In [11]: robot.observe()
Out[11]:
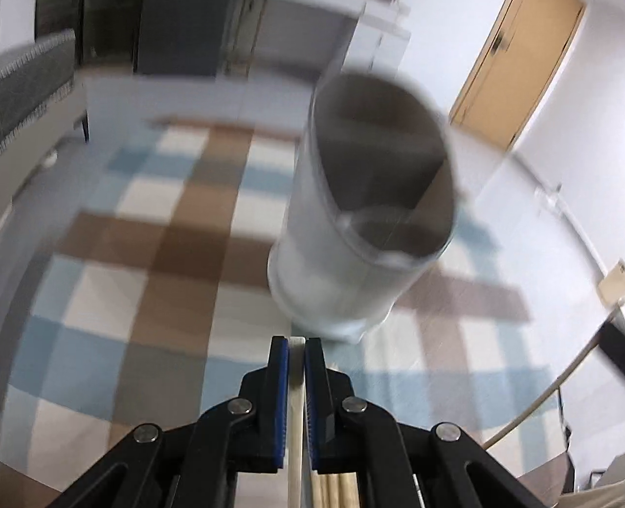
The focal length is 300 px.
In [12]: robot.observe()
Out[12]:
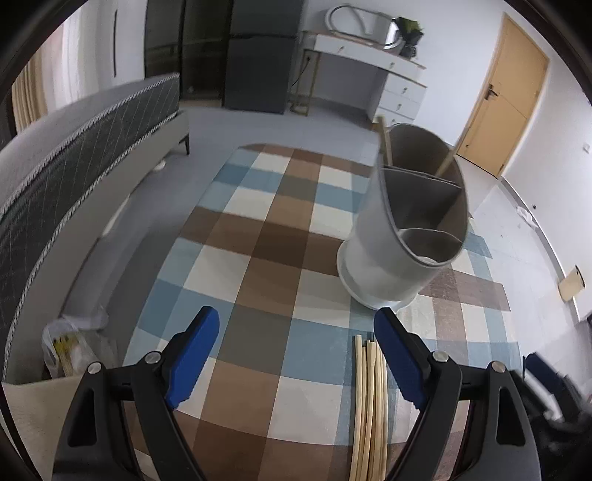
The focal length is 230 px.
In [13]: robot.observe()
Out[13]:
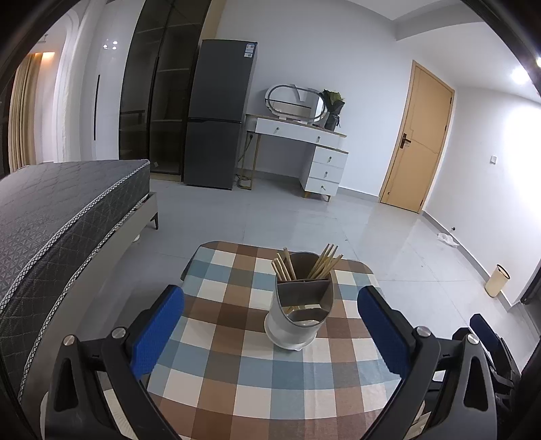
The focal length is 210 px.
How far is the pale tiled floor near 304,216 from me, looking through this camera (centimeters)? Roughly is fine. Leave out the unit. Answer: 172
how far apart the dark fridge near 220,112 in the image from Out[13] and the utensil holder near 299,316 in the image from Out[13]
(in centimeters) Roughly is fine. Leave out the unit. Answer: 167
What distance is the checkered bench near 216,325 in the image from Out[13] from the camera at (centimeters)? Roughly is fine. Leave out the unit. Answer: 40
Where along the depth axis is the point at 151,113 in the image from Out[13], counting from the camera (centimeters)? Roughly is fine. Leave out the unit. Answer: 150
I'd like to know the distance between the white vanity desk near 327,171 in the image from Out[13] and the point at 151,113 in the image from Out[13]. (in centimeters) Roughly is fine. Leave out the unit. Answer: 179
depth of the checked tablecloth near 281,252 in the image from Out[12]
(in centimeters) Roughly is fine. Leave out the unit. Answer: 28
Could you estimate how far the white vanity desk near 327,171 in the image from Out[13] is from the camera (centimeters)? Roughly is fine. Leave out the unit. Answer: 190
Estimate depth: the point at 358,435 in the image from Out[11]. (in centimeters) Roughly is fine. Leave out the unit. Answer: 7
